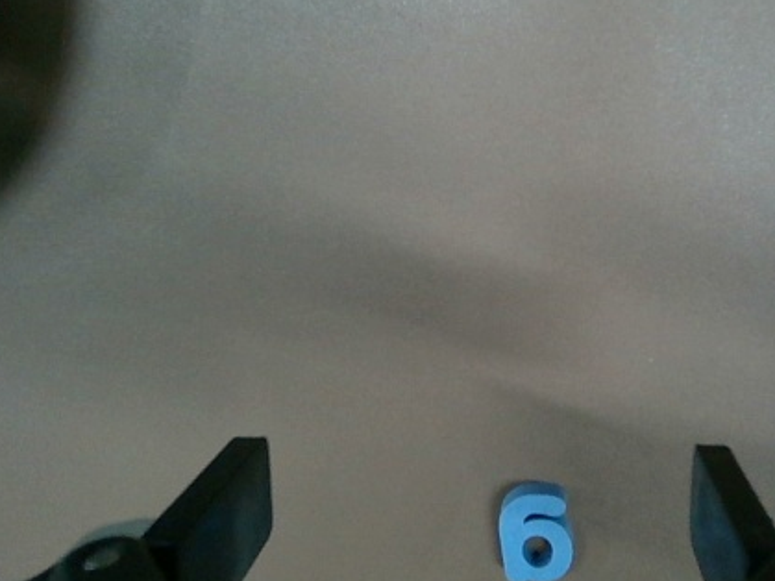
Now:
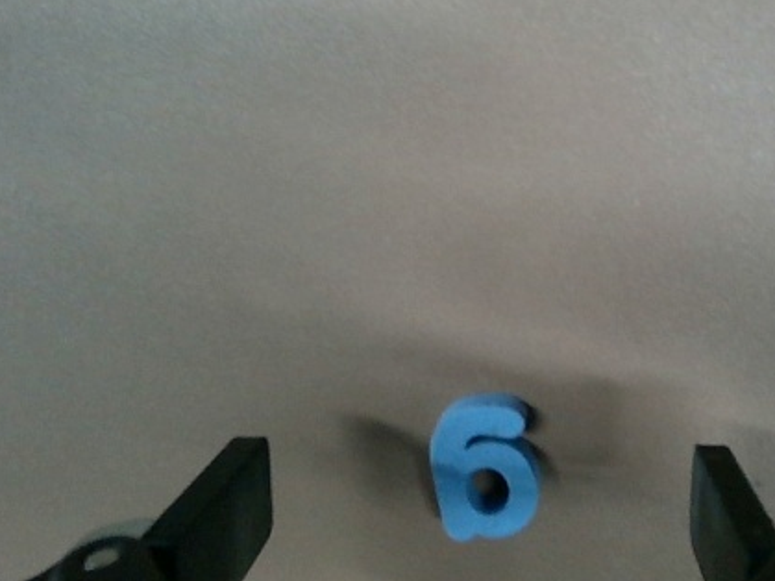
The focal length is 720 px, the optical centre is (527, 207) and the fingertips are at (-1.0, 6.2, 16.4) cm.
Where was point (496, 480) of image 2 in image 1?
[543, 543]
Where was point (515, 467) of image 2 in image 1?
[557, 533]
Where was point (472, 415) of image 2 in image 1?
[529, 500]
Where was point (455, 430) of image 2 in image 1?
[517, 509]
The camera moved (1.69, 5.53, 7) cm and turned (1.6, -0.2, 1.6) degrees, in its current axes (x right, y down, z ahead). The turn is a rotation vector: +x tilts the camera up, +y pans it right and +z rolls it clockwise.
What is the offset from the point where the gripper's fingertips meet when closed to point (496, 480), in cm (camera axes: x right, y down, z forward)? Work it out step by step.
Same point in image 1: (543, 543)
Lens distortion: small
Without the rotation = (543, 543) rotated by (-1.6, 0.2, -1.6) degrees = (556, 567)
Parallax in y = 567 - 480 = 87 px
Pixels from centre = 567 - 207 = 360 px
Depth = (focal length · move down - pixels from centre · move ahead) / parallax = (720 · 5.53 - 360 · 7) / 87 = (3981.6 - 2520) / 87 = 1461.6 / 87 = 16.8 cm
Right of the camera = (x - centre x) · depth / focal length = (496 - 527) · 16.8 / 720 = -0.7 cm
Down from the camera = (y - centre y) · depth / focal length = (480 - 207) · 16.8 / 720 = 6.4 cm
Offset = (right, down, depth) - fingertips = (-0.7, 6.4, 16.8) - (-1.0, 6.2, 16.4) = (0.3, 0.2, 0.4) cm
Between the fingers? yes
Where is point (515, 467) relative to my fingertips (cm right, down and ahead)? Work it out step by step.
Same point in image 1: (557, 533)
Lens distortion: small
Without the rotation = (557, 533) rotated by (-1.6, 0.2, -1.6) degrees = (569, 557)
Parallax in y = 557 - 467 = 90 px
Pixels from centre = 557 - 207 = 350 px
Depth = (focal length · move down - pixels from centre · move ahead) / parallax = (720 · 5.53 - 350 · 7) / 90 = (3981.6 - 2450) / 90 = 1531.6 / 90 = 17.0 cm
Right of the camera = (x - centre x) · depth / focal length = (515 - 527) · 17.0 / 720 = -0.3 cm
Down from the camera = (y - centre y) · depth / focal length = (467 - 207) · 17.0 / 720 = 6.1 cm
Offset = (right, down, depth) - fingertips = (-0.3, 6.1, 17.0) - (-1.0, 6.2, 16.4) = (0.7, -0.1, 0.6) cm
Between the fingers? maybe
